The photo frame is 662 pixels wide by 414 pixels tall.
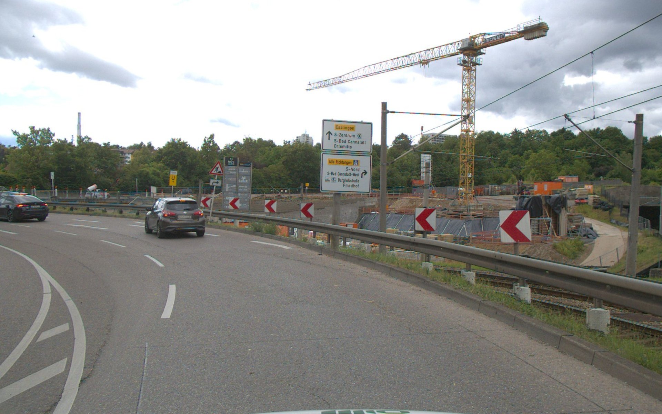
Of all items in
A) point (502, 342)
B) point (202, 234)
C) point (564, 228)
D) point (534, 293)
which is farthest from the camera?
point (564, 228)

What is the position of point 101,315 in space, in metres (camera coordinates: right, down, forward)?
(-3.24, 1.46, 7.65)

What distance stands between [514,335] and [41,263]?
1221 centimetres

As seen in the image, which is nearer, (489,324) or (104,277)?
(489,324)

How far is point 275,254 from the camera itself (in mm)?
16057

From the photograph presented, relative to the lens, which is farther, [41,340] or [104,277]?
[104,277]

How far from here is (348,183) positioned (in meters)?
18.6

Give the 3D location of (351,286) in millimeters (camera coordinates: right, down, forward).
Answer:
(265, 1422, 10077)

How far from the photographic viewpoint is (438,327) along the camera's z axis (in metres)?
6.68

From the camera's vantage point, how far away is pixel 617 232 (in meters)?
76.0

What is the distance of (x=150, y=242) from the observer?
67.6ft

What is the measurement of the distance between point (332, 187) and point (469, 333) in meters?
12.3

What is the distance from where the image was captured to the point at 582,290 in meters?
6.80

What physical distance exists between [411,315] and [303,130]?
458 inches

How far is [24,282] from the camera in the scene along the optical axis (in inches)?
424

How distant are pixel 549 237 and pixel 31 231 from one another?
175 ft

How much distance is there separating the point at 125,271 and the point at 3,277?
93.7 inches

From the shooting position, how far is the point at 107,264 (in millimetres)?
13891

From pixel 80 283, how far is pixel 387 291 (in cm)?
591

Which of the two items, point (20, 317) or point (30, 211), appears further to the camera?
point (30, 211)

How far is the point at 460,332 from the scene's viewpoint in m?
6.45

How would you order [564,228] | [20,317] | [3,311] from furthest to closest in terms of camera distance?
[564,228], [3,311], [20,317]

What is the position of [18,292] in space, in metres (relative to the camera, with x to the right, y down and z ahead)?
(-5.57, 1.47, 9.76)
